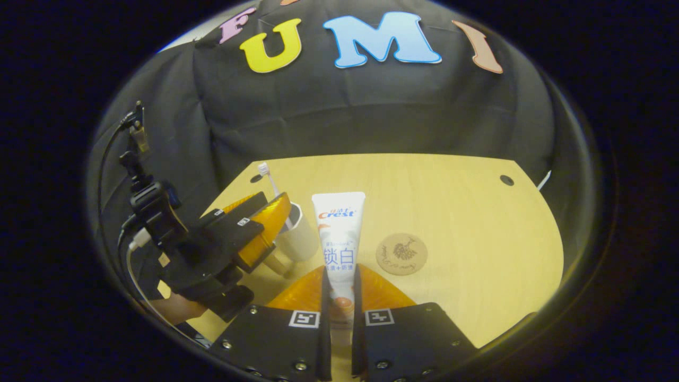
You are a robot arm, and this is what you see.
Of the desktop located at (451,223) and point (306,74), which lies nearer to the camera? The desktop located at (451,223) is closer to the camera.
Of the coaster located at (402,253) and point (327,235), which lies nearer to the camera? Point (327,235) is closer to the camera.
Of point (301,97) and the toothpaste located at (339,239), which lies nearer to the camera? The toothpaste located at (339,239) is closer to the camera.
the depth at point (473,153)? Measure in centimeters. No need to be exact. Approximately 45 centimeters.
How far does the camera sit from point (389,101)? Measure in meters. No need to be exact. Approximately 0.45 meters.
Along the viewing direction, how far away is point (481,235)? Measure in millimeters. 240 millimeters.
